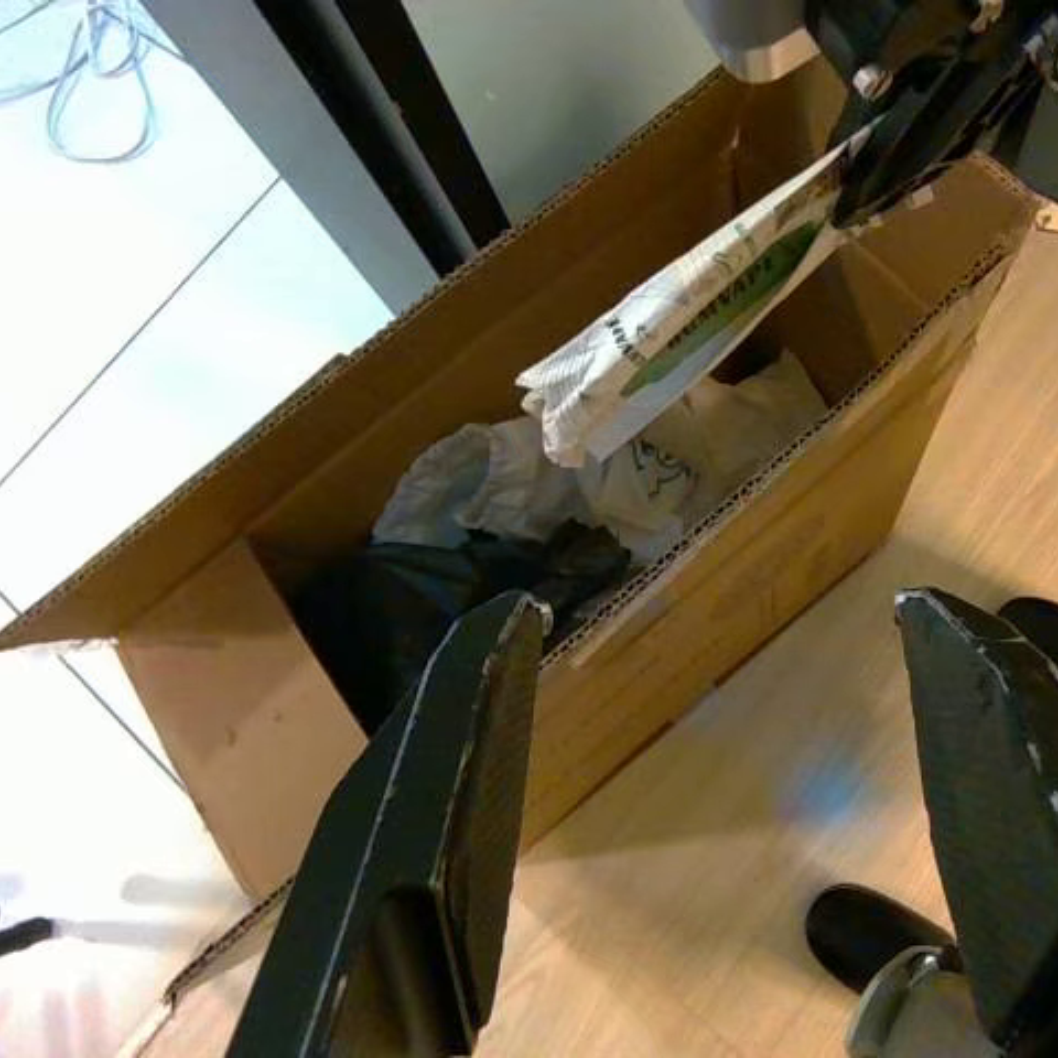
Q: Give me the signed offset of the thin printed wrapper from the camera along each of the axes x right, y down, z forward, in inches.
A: (-0.5, -1.7, 10.3)
